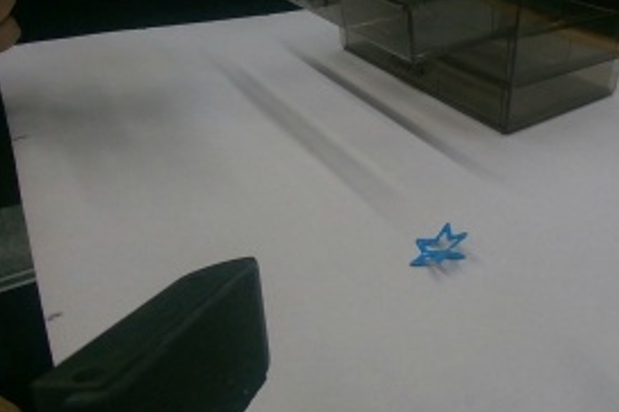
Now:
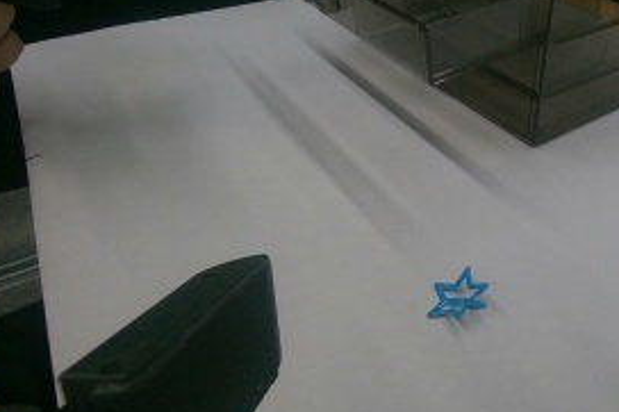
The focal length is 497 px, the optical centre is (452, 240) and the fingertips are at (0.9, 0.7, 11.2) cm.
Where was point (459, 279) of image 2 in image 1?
[439, 234]
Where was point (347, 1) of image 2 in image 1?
out of view
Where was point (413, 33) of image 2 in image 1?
[395, 18]
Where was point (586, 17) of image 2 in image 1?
[551, 17]
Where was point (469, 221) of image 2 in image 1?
[448, 192]
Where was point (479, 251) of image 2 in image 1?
[457, 215]
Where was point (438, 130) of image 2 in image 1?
[416, 121]
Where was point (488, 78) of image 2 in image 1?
[463, 78]
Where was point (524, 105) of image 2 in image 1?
[496, 101]
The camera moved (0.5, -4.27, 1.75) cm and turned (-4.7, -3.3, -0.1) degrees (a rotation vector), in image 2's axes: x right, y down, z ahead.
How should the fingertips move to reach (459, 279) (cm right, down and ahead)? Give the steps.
In image 1: (439, 234)
Lens distortion: small
With the camera's turn undone = (439, 234) rotated by (4.7, 3.3, 0.1) degrees = (468, 193)
Disparity in y = 193 - 279 = -86 px
Pixels from centre = 193 - 240 = -47 px
Depth = (focal length * move down - pixels from centre * move ahead) / disparity = (497 * (-4.27) - (-47) * 1.75) / (-86) = (-2122.19 - (-82.25)) / (-86) = -2039.94 / (-86) = 23.7 cm
Right of the camera = (x - centre x) * depth / focal length = (459 - 452) * 23.7 / 497 = 0.3 cm
Down from the camera = (y - centre y) * depth / focal length = (279 - 240) * 23.7 / 497 = 1.9 cm
Offset = (right, down, depth) - fingertips = (0.3, 1.9, 23.7) - (0.9, 0.7, 11.2) = (-0.6, 1.2, 12.5) cm
Between the fingers? no
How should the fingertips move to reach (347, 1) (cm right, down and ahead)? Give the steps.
In image 1: out of view, so can't triangulate
Depth ~ 28.6 cm
Right of the camera ~ -6.1 cm
Down from the camera ~ -13.9 cm
Offset = (right, down, depth) - fingertips = (-6.1, -13.9, 28.6) - (0.9, 0.7, 11.2) = (-7.0, -14.6, 17.4) cm
Between the fingers? no
